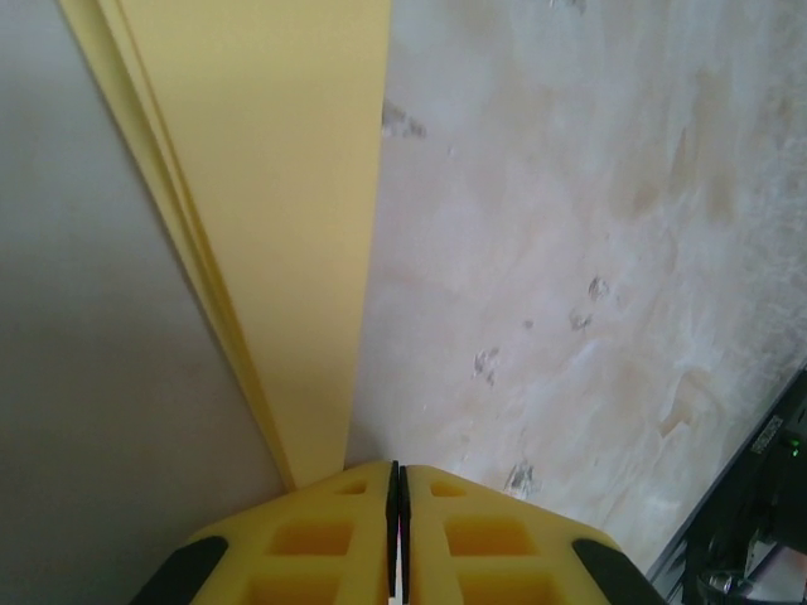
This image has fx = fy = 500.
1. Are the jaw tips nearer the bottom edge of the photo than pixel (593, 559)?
no
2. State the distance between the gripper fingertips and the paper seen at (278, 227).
~54 mm
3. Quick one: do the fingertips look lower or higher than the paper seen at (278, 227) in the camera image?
lower
